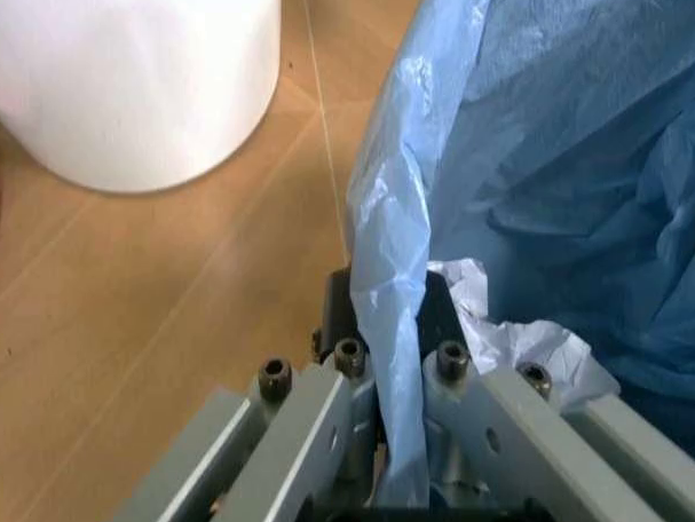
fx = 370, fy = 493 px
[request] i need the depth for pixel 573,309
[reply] It's 0.233 meters away.
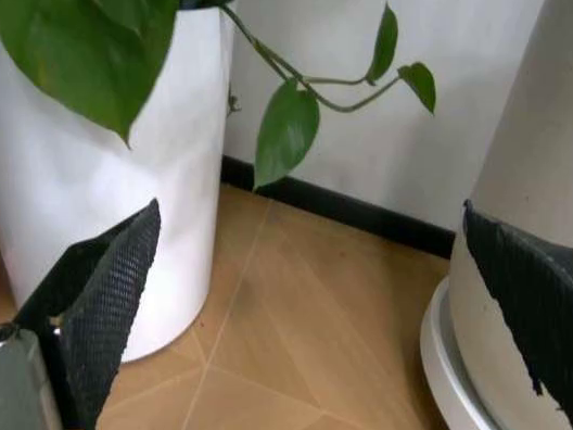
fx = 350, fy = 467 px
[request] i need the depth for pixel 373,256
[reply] It's 0.877 meters away.
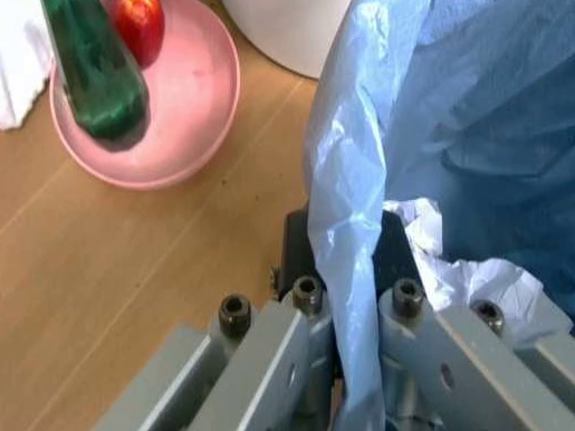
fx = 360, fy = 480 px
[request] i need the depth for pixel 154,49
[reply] It's 0.443 meters away.
